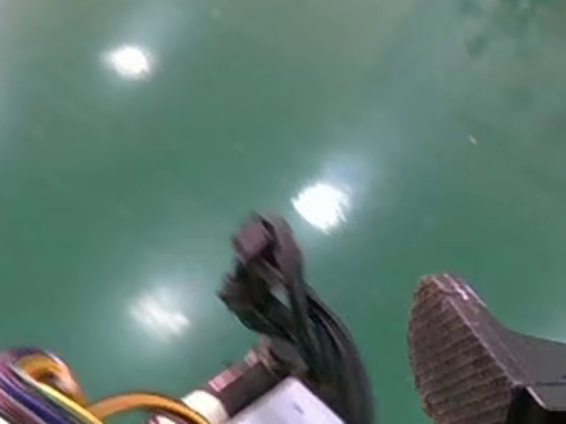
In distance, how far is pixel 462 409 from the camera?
0.456ft

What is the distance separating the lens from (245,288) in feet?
1.407

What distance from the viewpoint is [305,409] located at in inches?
15.27

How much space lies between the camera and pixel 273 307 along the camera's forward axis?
16.37 inches

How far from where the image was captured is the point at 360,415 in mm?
367
